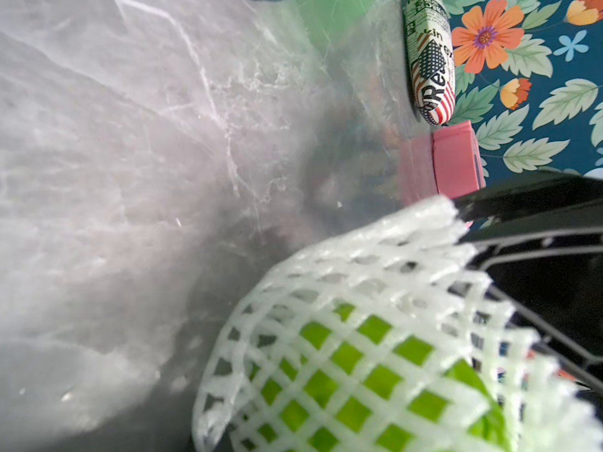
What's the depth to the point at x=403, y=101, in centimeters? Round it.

Roughly 41 centimeters.

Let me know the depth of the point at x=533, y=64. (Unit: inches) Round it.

Roughly 24 inches.

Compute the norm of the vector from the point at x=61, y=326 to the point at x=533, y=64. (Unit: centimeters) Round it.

Roughly 71 centimeters.

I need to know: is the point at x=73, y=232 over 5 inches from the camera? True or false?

False.

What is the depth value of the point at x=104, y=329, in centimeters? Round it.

Roughly 7 centimeters.

